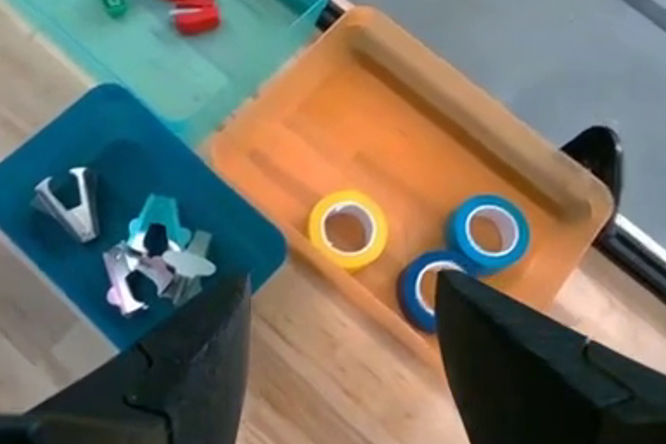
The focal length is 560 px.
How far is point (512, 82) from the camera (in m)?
1.542
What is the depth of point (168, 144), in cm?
41.5
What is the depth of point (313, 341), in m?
0.425
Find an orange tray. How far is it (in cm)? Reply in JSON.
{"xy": [369, 120], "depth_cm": 49.0}
